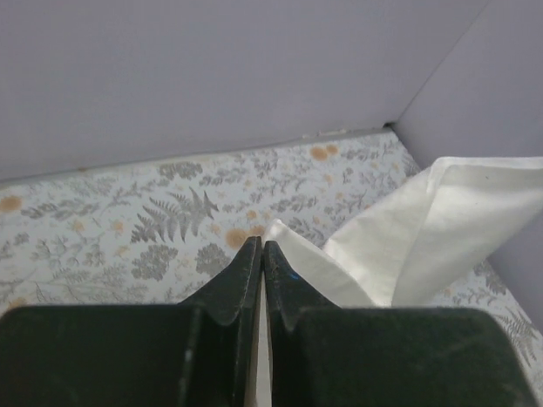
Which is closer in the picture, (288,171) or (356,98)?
(288,171)

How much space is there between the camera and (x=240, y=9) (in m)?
0.47

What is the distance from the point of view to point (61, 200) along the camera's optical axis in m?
0.54

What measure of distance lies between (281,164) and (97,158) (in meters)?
0.35

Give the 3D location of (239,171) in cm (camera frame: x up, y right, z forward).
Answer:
(6.3, -6.3, 66.7)

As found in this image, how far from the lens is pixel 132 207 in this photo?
56.1 centimetres

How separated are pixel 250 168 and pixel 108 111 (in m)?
0.27

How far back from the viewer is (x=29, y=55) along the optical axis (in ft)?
1.35

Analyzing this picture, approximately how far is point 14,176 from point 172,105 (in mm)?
280

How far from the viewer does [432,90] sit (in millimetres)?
804

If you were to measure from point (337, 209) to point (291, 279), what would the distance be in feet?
1.97

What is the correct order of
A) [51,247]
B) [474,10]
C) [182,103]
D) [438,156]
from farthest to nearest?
[438,156]
[474,10]
[182,103]
[51,247]

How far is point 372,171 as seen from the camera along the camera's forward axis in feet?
2.54

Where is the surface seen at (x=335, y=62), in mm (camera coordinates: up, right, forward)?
(263, 119, 638)

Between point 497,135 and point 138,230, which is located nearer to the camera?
point 138,230

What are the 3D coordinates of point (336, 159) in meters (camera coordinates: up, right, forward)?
(0.097, 0.145, 0.762)

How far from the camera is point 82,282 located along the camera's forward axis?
47.6 centimetres

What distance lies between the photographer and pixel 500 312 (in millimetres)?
656

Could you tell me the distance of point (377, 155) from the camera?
81.1 cm

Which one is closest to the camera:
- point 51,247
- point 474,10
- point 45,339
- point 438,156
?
point 45,339

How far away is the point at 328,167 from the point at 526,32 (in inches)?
16.91

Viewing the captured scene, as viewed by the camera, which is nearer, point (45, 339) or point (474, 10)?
point (45, 339)

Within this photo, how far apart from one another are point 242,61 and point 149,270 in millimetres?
361
